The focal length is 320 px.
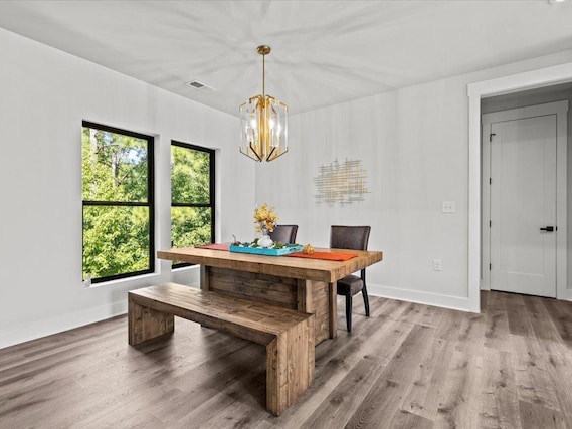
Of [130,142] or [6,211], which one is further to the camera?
[130,142]

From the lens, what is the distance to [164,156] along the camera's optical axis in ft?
12.8

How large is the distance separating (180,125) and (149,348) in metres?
2.77

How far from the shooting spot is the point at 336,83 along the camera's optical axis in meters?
3.78

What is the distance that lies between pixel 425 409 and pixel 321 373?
0.67 m

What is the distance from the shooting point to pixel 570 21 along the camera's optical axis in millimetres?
2583

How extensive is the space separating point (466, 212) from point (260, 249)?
2.43 metres

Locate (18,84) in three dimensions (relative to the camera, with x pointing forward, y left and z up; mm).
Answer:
(2708, 2314, 1123)

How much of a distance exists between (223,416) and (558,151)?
4.86 meters

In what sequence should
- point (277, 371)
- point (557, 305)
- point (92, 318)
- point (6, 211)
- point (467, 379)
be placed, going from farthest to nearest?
point (557, 305) → point (92, 318) → point (6, 211) → point (467, 379) → point (277, 371)

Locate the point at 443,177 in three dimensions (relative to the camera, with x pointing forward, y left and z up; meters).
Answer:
(3.73, -1.85, 0.44)

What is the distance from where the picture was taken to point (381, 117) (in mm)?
4143

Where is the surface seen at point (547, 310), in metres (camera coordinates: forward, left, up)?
(3.56, -2.92, -1.08)

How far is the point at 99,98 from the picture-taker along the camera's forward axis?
10.7 ft

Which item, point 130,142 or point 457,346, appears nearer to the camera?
point 457,346

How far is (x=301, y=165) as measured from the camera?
4882mm

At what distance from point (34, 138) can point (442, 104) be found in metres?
4.23

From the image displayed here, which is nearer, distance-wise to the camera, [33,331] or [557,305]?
[33,331]

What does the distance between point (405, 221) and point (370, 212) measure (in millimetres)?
472

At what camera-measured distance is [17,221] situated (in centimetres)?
269

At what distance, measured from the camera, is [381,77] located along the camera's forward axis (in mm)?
3643

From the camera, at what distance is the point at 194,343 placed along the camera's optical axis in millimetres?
2673

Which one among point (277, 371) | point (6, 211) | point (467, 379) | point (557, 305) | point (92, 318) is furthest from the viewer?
point (557, 305)
